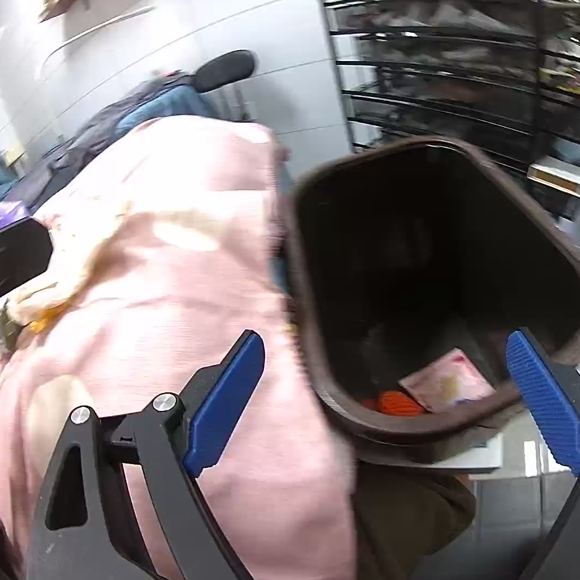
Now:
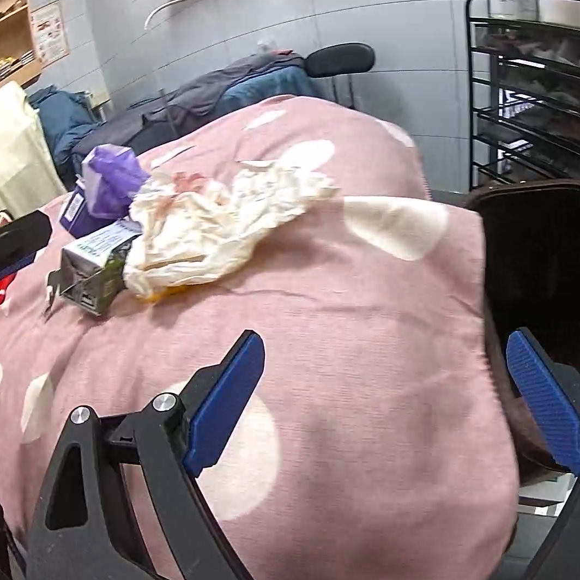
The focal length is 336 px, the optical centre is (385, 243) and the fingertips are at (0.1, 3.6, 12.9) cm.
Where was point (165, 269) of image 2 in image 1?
[31, 299]
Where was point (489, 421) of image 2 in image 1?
[294, 396]
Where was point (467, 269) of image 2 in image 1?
[254, 248]
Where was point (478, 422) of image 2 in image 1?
[281, 398]
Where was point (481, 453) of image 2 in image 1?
[284, 429]
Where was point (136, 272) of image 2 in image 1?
[13, 306]
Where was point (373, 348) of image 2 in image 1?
[159, 333]
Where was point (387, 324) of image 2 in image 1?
[174, 311]
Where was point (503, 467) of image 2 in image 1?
[313, 443]
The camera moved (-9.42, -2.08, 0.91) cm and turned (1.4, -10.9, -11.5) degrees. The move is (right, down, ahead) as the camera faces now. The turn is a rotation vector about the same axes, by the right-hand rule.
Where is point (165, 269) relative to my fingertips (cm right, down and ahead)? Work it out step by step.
Same point in image 1: (31, 299)
Lens distortion: too large to triangulate
Depth by eye: about 17.2 cm
Right of the camera: about -13.4 cm
Down from the camera: about 1.6 cm
Offset = (right, down, depth) - fingertips = (-13.4, 1.6, 17.2) - (0.1, 3.6, 12.9) = (-13.5, -2.0, 4.3) cm
Is that point where the fingertips would close? no
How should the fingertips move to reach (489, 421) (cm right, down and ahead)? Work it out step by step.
Same point in image 1: (294, 396)
Lens distortion: too large to triangulate
Depth by eye: about 16.6 cm
Right of the camera: about 5.9 cm
Down from the camera: about 10.2 cm
Offset = (right, down, depth) - fingertips = (5.9, 10.2, 16.6) - (0.1, 3.6, 12.9) = (5.8, 6.6, 3.7) cm
Is that point where the fingertips would close? no
